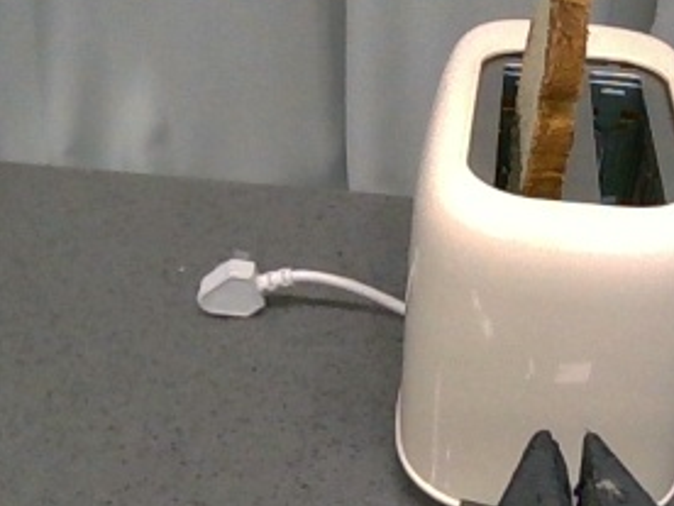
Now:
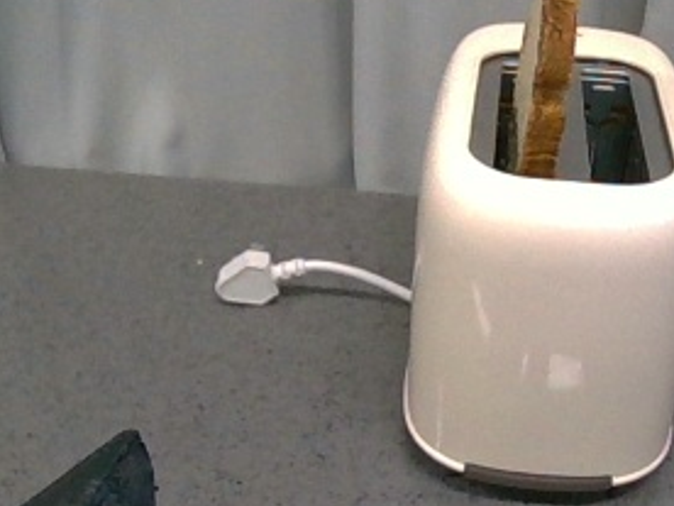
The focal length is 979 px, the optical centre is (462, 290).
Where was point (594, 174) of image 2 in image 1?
[603, 188]
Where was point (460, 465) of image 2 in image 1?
[455, 502]
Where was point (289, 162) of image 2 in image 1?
[278, 161]
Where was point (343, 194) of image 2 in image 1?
[334, 195]
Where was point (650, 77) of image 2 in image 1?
[664, 81]
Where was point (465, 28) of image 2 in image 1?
[465, 23]
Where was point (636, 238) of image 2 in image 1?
[649, 265]
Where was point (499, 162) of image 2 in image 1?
[501, 174]
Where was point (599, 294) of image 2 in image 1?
[608, 325]
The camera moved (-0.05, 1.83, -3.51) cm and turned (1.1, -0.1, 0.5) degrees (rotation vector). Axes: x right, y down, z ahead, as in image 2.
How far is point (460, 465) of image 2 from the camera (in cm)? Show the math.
In image 1: (455, 502)
Lens distortion: small
With the camera's turn undone = (455, 502) rotated by (-1.1, 0.1, -0.5) degrees = (459, 522)
Shift in y = 522 - 465 = 57 px
Pixels from centre = 522 - 290 = 232 px
Depth = (focal length * move down - pixels from centre * move ahead) / shift = (979 * 1.83 - 232 * (-3.51)) / 57 = (1791.57 - (-814.32)) / 57 = 2605.89 / 57 = 45.7 cm
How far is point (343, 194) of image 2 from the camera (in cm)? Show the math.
In image 1: (334, 195)
Lens distortion: small
With the camera's turn undone = (334, 195) rotated by (-1.1, 0.1, -0.5) degrees = (335, 215)
Shift in y = 215 - 194 = 21 px
Pixels from centre = 215 - 290 = -75 px
Depth = (focal length * move down - pixels from centre * move ahead) / shift = (979 * 1.83 - (-75) * (-3.51)) / 21 = (1791.57 - 263.25) / 21 = 1528.32 / 21 = 72.8 cm
